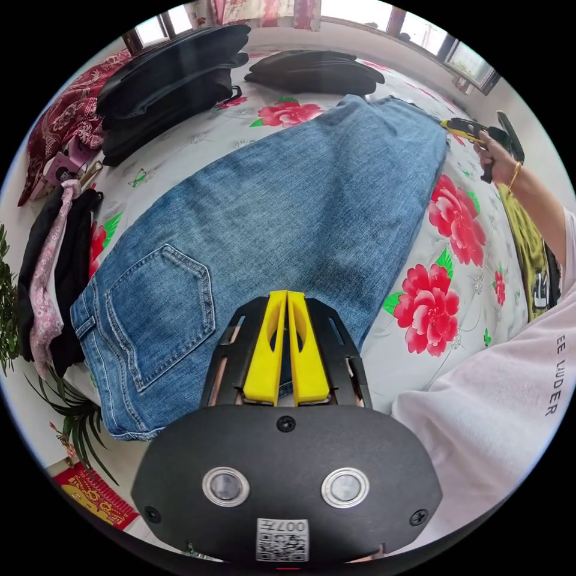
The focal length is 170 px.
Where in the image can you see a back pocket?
[165,300]

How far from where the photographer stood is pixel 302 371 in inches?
2.75

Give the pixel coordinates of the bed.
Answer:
(461, 288)

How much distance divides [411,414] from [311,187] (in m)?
0.295

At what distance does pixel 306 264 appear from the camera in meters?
0.169

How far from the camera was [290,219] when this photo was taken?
174 millimetres

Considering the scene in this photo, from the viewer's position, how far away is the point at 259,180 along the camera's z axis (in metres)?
0.182

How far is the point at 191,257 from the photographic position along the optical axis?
0.172 metres

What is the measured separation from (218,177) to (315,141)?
0.151 m

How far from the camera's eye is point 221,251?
0.566ft

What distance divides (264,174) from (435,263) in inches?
9.58

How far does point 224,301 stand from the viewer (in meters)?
0.167

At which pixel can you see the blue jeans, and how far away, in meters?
(288, 204), 0.176 meters

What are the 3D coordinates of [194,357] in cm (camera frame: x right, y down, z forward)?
(-10.2, 6.9, 15.6)

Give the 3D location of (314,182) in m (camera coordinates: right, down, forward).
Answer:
(0.031, -0.135, 0.180)

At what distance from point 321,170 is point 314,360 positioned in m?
0.219

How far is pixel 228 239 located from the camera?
174 mm
